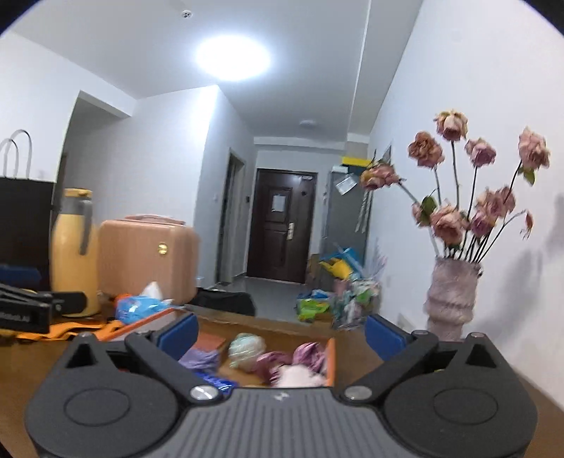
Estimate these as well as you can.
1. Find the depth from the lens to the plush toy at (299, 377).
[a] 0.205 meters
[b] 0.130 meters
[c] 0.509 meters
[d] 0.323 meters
[d]
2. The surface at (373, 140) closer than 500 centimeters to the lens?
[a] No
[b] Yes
[b]
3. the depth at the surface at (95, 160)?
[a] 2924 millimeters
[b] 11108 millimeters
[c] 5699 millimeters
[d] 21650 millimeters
[a]
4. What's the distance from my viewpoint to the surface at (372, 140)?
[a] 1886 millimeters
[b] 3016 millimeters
[b]
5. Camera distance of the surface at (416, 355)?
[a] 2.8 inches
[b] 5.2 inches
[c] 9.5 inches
[a]
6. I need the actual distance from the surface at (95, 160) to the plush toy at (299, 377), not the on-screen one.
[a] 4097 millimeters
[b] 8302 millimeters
[a]
